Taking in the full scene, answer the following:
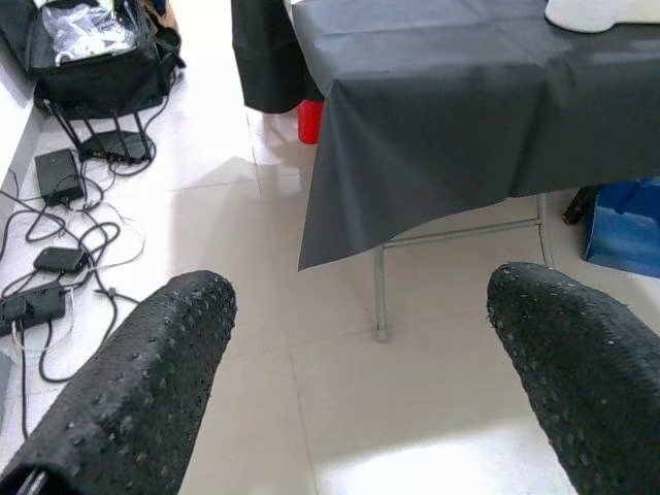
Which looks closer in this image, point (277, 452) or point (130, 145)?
point (277, 452)

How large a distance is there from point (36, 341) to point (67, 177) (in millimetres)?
433

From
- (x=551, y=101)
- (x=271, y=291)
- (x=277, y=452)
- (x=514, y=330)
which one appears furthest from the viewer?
(x=271, y=291)

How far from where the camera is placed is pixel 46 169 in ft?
3.509

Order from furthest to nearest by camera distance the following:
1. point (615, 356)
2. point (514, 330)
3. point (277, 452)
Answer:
point (277, 452)
point (514, 330)
point (615, 356)

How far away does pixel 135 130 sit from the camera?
1241 mm

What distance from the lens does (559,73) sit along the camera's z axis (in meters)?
0.319

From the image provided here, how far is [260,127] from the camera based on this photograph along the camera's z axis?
4.263 feet

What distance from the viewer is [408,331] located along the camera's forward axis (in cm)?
90.5

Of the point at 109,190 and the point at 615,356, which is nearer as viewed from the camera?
the point at 615,356

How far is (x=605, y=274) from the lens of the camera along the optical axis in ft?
3.423

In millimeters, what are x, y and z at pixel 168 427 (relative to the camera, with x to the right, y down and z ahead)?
(-26, 29, 65)

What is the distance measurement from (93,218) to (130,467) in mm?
1142

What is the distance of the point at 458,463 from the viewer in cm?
75.0

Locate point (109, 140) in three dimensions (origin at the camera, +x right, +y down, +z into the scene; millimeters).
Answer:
(-632, -285, 1160)

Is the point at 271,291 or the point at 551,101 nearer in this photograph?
the point at 551,101

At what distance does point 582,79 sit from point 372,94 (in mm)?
167

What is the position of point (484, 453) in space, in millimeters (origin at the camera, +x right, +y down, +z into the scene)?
(267, 383, 763)

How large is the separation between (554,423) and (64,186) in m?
1.216

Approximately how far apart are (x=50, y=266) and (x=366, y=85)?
3.051ft

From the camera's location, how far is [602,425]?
0.063 m

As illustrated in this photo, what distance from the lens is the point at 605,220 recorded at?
1.117 m

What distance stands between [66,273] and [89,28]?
79.7cm
